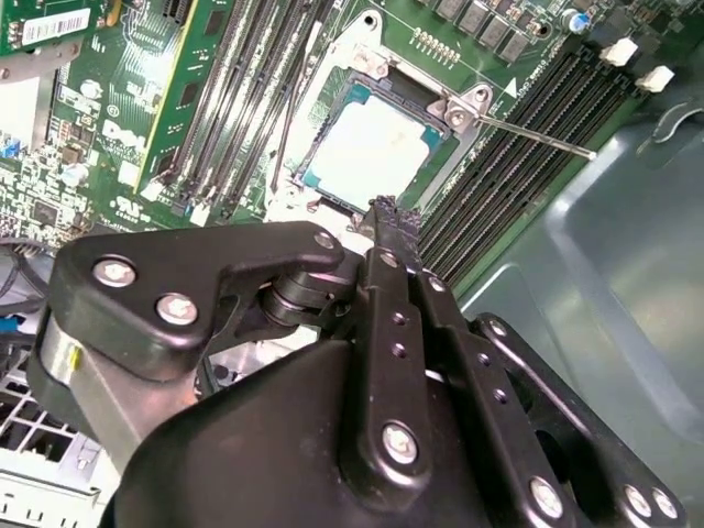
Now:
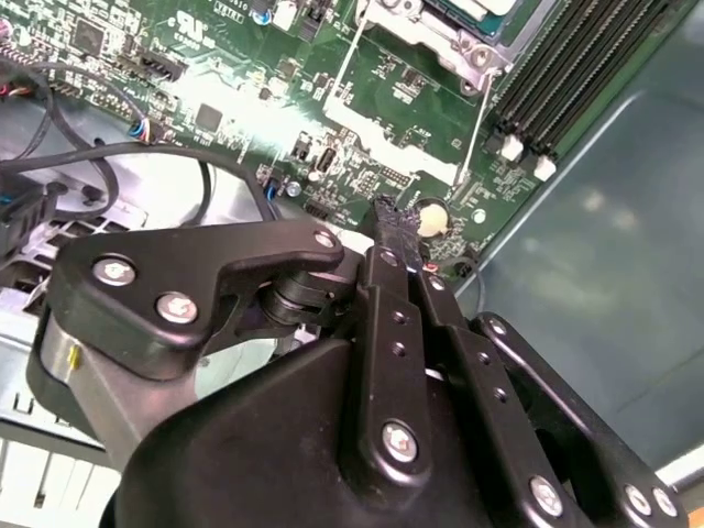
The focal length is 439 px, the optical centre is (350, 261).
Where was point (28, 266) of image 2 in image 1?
[0, 395]
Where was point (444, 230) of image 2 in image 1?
hidden
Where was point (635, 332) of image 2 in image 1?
hidden
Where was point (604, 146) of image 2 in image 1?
[483, 304]
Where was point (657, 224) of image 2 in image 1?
hidden
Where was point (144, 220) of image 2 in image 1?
hidden
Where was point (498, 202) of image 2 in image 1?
hidden
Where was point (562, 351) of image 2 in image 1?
hidden
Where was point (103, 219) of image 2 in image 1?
hidden
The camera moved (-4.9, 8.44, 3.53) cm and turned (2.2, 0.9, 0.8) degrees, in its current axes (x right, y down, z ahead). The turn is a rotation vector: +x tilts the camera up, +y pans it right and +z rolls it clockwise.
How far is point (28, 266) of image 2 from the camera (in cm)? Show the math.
Match in image 1: (0, 395)
Lens distortion: small
With the camera's turn undone = (0, 395) rotated by (-2.2, -0.9, -0.8) degrees = (-14, 421)
Parallax in y = 421 - 266 = 155 px
Pixels from centre = 421 - 261 = 160 px
Depth = (focal length * move down - pixels from centre * move ahead) / parallax = (439 * 8.44 - 160 * 3.53) / 155 = (3705.16 - 564.8) / 155 = 3140.36 / 155 = 20.3 cm
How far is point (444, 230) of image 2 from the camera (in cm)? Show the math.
Match in image 1: hidden, so can't triangulate
Depth: about 24.0 cm
